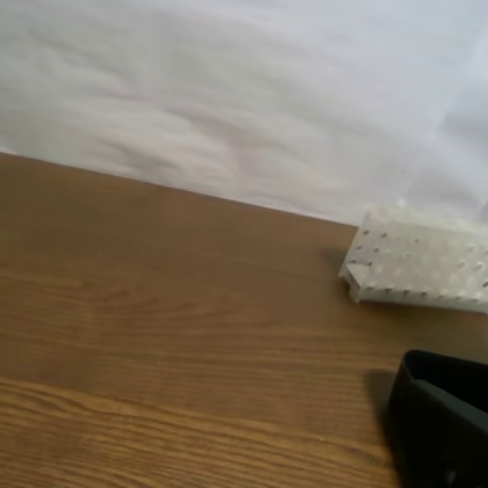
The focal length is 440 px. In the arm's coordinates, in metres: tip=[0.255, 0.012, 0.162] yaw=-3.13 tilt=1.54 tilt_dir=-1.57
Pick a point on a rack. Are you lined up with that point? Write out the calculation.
Rack: at (434, 258)
Spot straight below the gripper: below the picture
Error right in the picture ≈ 0.265 m
Error up in the picture ≈ 0.338 m
Picture right, in the arm's axes = (cos(yaw), sin(yaw)) = (cos(-3.13), sin(-3.13)) = (-1.000, -0.012)
Picture up, in the arm's axes = (-sin(yaw), cos(yaw)) = (0.012, -1.000)
Move = error right * picture right + error up * picture up = 0.265 * (-1.000, -0.012) + 0.338 * (0.012, -1.000) = (-0.261, -0.341) m
New position = tip + move = (0.255, 0.012) + (-0.261, -0.341) = (-0.006, -0.329) m
Distance to move = sqrt((-0.261)^2 + (-0.341)^2) = 0.429 m
Lined up (within 0.02 m)? 0.429 >= 0.02, so no
